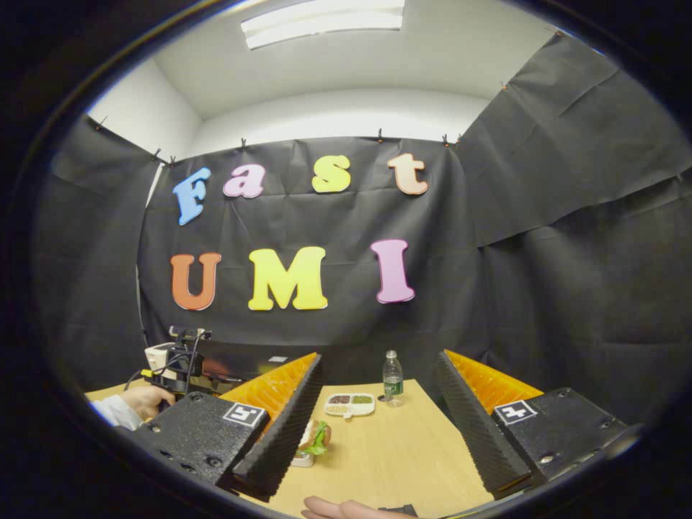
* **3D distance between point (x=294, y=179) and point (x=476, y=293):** 107.6 cm
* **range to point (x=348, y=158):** 111.2 cm
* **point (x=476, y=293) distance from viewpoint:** 92.6 cm
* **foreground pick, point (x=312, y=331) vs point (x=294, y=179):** Point (x=312, y=331)
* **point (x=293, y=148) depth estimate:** 113.3 cm
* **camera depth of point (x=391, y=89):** 128.8 cm
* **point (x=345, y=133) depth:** 118.9 cm
